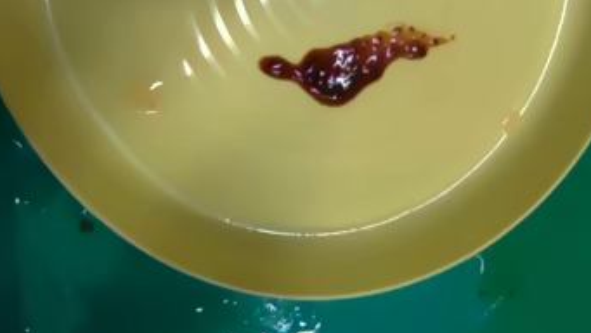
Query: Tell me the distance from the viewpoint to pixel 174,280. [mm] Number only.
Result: 177
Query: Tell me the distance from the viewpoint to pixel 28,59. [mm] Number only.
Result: 144
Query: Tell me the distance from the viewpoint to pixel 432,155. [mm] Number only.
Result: 187
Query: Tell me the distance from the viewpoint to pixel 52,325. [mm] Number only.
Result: 170
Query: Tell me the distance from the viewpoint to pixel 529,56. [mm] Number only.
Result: 187
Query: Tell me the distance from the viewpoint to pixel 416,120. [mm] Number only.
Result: 183
